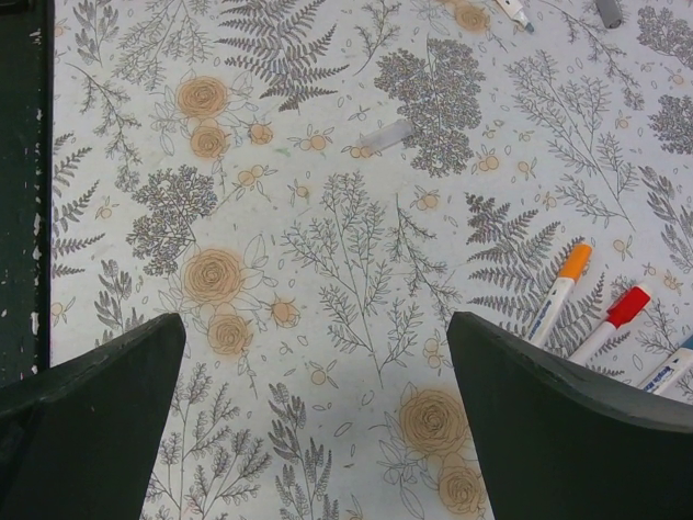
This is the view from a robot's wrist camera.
Operator: For the spot at (606, 38) and the spot at (396, 456), whose distance to the camera is larger?
Robot: spot at (606, 38)
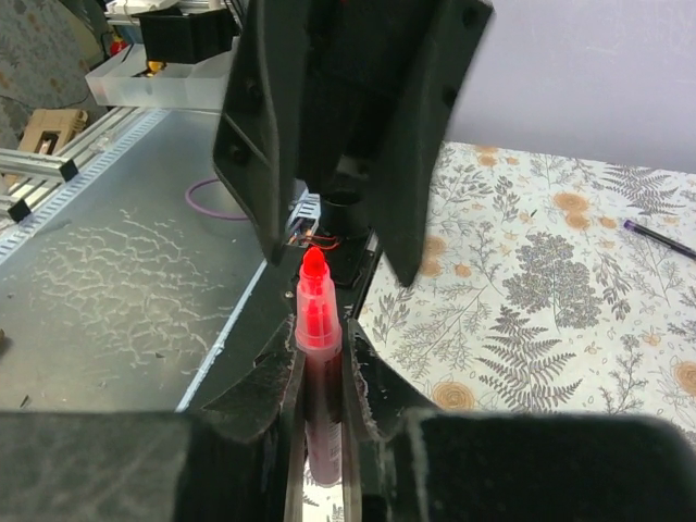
Operator: For the spot at (47, 104) and the spot at (249, 255), whose distance to the camera is larger?
Robot: spot at (47, 104)
